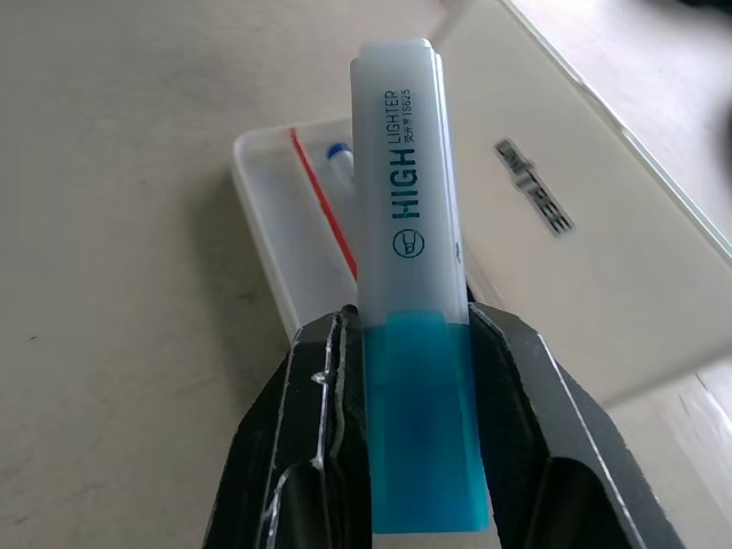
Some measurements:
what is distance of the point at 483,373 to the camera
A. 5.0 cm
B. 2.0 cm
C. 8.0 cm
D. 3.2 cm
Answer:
C. 8.0 cm
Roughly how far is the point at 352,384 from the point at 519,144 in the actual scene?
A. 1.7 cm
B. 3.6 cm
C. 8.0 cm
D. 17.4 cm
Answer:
D. 17.4 cm
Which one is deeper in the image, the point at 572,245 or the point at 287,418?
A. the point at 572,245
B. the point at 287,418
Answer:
A. the point at 572,245
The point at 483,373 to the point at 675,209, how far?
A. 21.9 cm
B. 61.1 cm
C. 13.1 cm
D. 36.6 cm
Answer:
C. 13.1 cm
